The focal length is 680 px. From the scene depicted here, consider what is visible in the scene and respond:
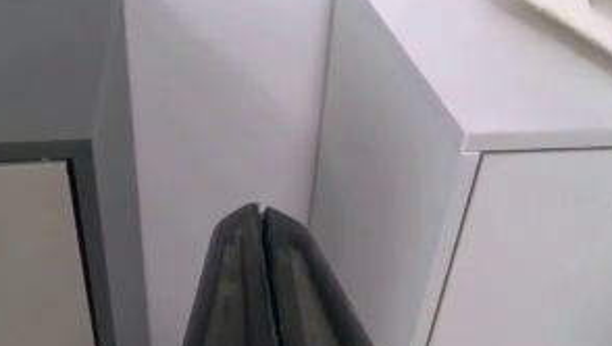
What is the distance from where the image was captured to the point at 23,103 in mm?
313

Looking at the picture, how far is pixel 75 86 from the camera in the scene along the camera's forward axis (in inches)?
13.15

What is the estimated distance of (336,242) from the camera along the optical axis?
0.568 meters

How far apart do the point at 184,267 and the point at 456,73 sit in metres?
0.404

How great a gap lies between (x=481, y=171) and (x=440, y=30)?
0.124 meters

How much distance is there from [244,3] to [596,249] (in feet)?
1.032

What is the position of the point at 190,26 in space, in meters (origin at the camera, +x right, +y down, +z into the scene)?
(-0.093, -0.115, 0.553)

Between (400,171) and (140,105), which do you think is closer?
(400,171)

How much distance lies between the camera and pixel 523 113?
33.2 cm

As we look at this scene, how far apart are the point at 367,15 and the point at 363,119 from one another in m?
0.066

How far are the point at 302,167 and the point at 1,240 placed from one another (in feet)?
1.220

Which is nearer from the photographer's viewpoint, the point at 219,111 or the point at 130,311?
the point at 130,311

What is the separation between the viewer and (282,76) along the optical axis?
59.0 centimetres

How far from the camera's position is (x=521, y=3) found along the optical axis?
465 mm

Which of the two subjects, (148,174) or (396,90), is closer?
(396,90)

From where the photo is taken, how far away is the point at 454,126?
12.82 inches

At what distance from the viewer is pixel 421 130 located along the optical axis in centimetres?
36.9

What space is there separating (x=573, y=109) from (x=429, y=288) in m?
0.107

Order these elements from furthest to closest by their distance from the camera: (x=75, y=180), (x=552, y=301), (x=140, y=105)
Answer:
1. (x=140, y=105)
2. (x=552, y=301)
3. (x=75, y=180)

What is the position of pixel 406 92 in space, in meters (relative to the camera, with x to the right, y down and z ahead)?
(0.052, -0.042, 0.390)

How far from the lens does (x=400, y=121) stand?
0.403 metres

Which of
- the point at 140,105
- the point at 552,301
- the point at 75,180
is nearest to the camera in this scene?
the point at 75,180

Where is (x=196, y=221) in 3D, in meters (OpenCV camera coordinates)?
(-0.108, 0.047, 0.659)
